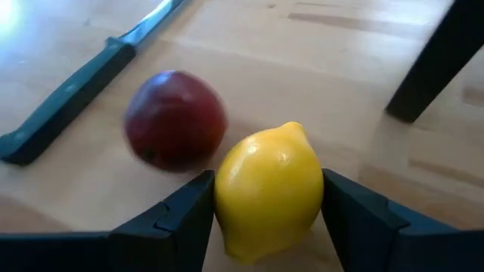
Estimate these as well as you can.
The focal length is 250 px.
Can you estimate how wide the lemon actually is in centimeters? around 4.1 cm
How wide is the dark red fruit from the gripper's point of view in centimeters? around 4.3 cm
which of the thin dark knife and the dark red fruit does the camera see from farther away the thin dark knife
